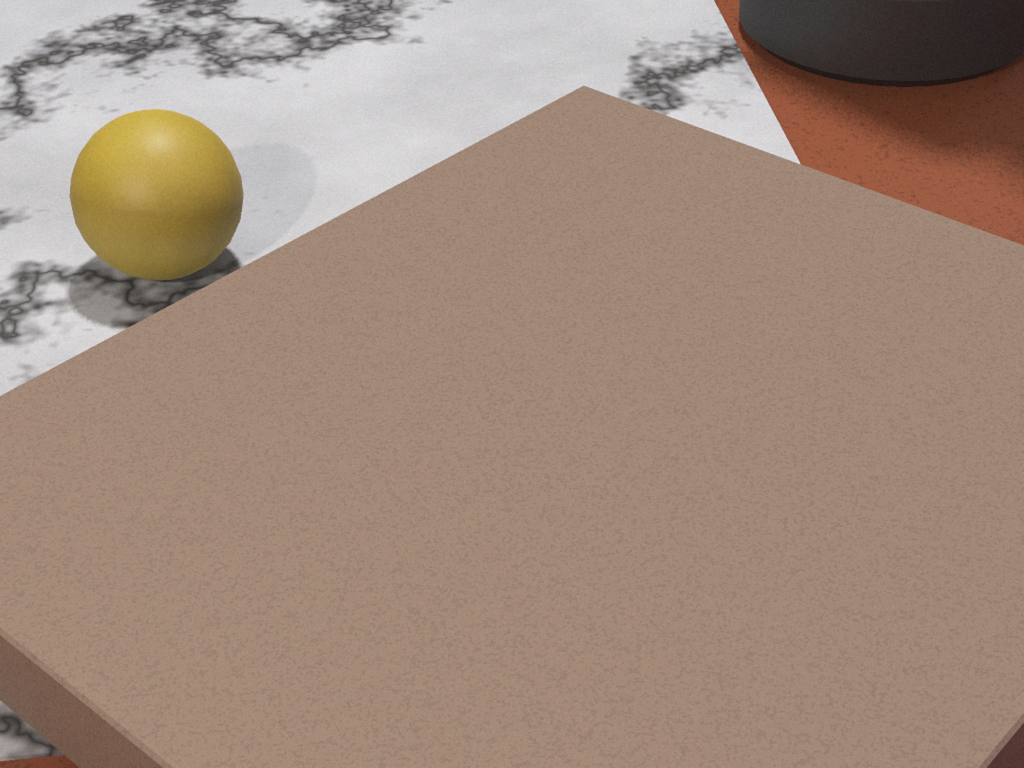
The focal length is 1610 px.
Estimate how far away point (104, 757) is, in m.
0.285
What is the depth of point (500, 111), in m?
0.512
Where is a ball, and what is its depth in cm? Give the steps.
Pixel: (156, 194)
Edges: (70, 194), (243, 194)
Size in pixels = 243 - 70 = 173 px
True size ≈ 4.4 cm
Distance = focal length × true size / size in pixels = 1610 × 4.4 / 173 = 40.9 cm
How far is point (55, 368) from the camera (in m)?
0.359
